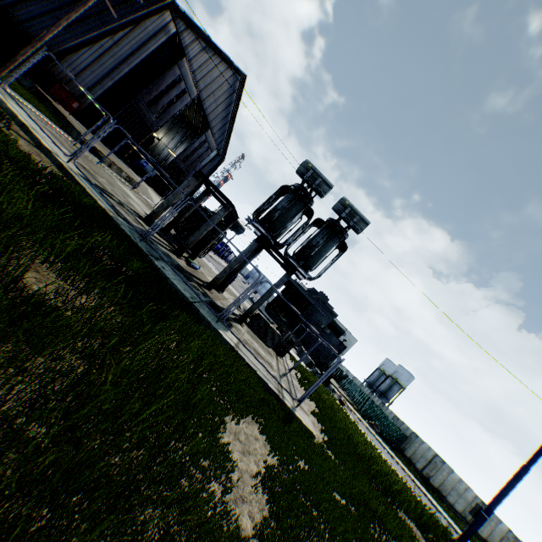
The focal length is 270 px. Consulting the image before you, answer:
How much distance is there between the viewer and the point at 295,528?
3.53 metres

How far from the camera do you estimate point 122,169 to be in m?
19.7

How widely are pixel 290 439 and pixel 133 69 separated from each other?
27.1 meters

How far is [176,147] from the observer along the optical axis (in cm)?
4328

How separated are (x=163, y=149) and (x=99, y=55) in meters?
25.6

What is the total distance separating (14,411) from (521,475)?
1839 centimetres

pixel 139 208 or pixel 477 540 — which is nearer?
pixel 139 208

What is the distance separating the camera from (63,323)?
9.64ft

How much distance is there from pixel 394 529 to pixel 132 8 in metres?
29.2

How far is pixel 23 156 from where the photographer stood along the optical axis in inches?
248

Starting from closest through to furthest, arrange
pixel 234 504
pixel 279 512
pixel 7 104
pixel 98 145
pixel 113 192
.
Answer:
1. pixel 234 504
2. pixel 279 512
3. pixel 7 104
4. pixel 113 192
5. pixel 98 145

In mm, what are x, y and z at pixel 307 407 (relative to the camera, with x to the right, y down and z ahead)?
(1446, 5370, 10641)

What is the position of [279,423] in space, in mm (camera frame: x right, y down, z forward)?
(211, 3604, 6426)

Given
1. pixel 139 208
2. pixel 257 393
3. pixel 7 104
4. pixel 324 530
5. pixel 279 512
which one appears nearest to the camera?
pixel 279 512

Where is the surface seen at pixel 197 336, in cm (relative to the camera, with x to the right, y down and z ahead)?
(-174, 156, 643)

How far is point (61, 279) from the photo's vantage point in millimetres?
3869

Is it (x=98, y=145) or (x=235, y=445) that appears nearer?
(x=235, y=445)

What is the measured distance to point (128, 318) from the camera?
4.26 m

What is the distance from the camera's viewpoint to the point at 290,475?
4680 mm

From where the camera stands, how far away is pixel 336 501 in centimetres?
485

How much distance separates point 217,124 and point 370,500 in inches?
1507

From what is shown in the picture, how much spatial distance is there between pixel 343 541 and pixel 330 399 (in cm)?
1134

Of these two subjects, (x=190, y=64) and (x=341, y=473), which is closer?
(x=341, y=473)
